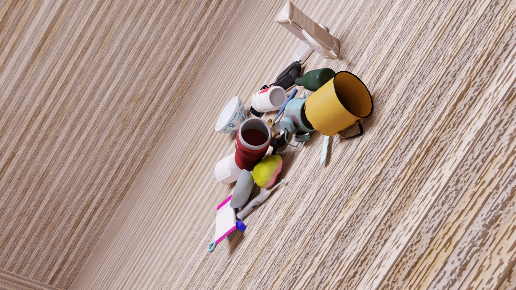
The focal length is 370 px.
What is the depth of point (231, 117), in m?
1.294
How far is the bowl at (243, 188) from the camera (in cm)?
95.8
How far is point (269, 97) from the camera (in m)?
1.098
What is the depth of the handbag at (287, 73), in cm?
112.7
